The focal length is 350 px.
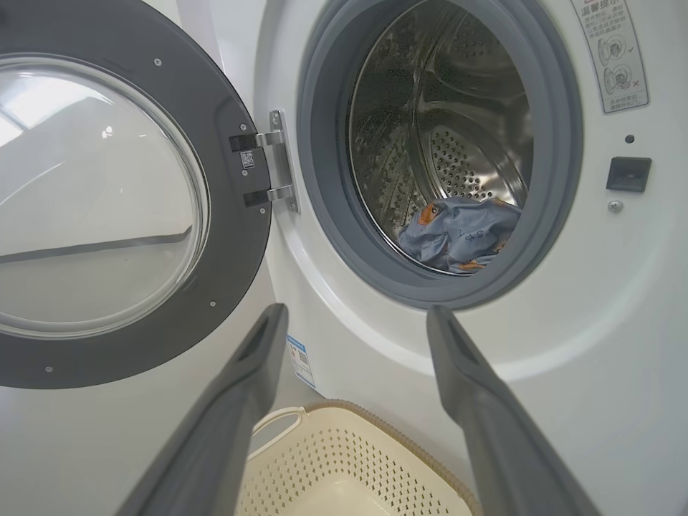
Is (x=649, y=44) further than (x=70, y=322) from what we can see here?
No

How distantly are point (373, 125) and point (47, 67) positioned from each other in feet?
1.533

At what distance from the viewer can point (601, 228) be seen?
10.03 inches

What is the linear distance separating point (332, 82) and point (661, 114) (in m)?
0.354

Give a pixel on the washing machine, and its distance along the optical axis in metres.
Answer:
[606,322], 0.259 metres

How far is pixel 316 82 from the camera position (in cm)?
44.8

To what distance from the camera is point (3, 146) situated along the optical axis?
15.19 inches

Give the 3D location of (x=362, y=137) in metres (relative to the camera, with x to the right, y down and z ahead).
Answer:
(0.029, -0.202, 0.607)

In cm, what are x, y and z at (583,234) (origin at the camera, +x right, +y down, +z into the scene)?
(18.2, -1.8, 26.6)

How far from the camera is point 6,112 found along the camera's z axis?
380mm

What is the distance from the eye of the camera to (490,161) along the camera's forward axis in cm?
69.9

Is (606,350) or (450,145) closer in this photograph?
(606,350)

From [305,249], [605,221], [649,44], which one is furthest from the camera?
[305,249]

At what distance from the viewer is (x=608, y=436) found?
276mm

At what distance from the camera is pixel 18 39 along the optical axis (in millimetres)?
372

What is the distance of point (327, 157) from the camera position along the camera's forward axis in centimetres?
52.1

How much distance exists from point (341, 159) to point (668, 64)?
0.394 meters

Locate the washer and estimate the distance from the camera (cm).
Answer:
(663, 302), 22.3 cm

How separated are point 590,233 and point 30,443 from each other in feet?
3.258
